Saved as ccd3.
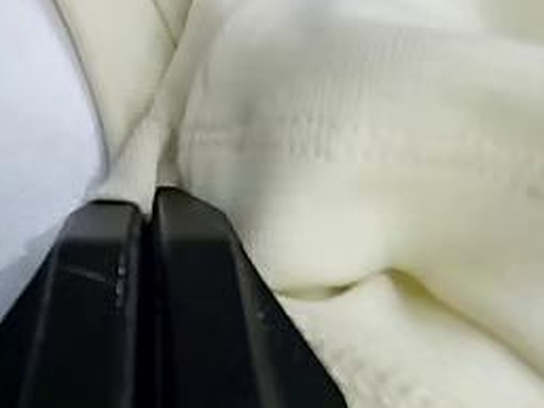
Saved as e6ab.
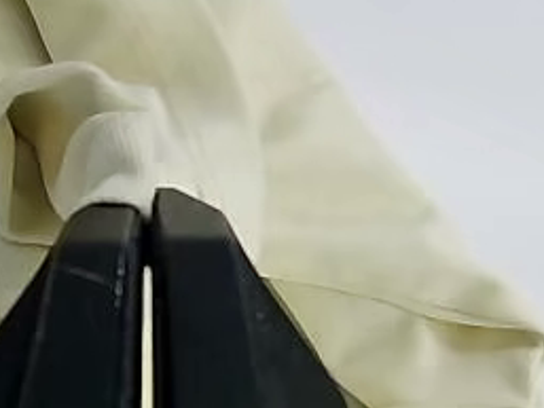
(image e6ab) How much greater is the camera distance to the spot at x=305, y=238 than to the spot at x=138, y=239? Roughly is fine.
0.10 m
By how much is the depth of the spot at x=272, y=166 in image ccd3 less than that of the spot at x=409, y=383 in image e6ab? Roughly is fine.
0.08 m
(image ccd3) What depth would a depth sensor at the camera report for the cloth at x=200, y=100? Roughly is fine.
0.10 m
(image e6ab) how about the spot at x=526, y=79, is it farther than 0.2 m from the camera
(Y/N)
Y
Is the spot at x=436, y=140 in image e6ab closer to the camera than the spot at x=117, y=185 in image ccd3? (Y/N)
N
